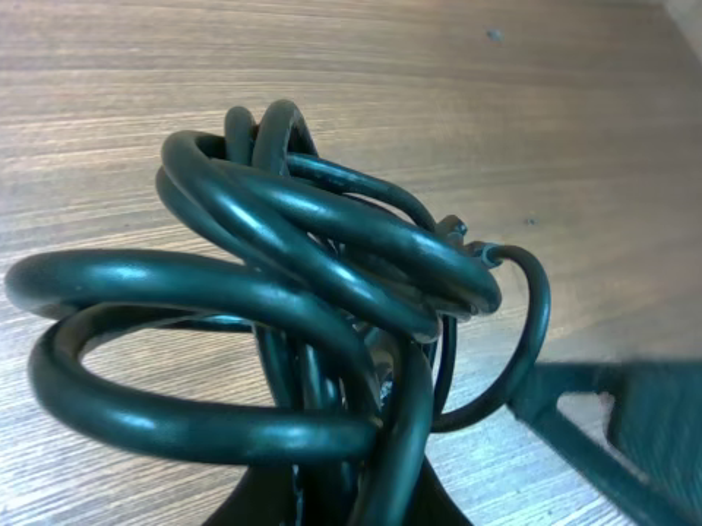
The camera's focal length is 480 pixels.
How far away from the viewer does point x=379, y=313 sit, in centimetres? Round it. approx. 7 centimetres
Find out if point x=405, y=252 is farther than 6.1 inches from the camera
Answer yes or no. no
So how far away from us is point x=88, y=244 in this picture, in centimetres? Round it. approx. 30 centimetres
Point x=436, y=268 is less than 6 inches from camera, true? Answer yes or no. yes
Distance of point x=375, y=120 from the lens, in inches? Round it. approx. 17 inches
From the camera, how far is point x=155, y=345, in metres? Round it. approx. 0.29 metres
